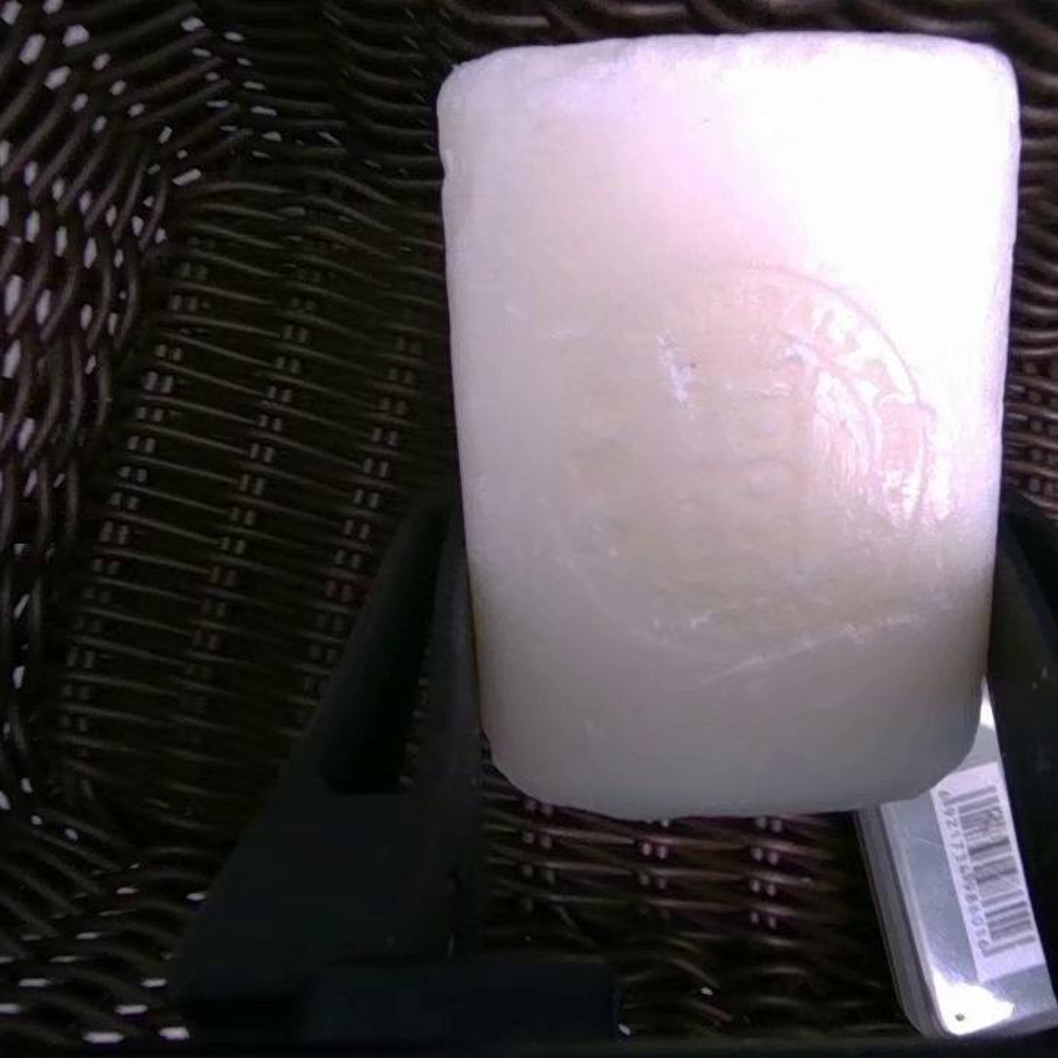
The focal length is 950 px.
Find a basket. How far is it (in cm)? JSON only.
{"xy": [83, 394], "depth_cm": 17.1}
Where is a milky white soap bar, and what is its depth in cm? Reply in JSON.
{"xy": [729, 196], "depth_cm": 9.6}
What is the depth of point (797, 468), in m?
0.10
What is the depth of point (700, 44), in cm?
9.5
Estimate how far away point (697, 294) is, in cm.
9.8
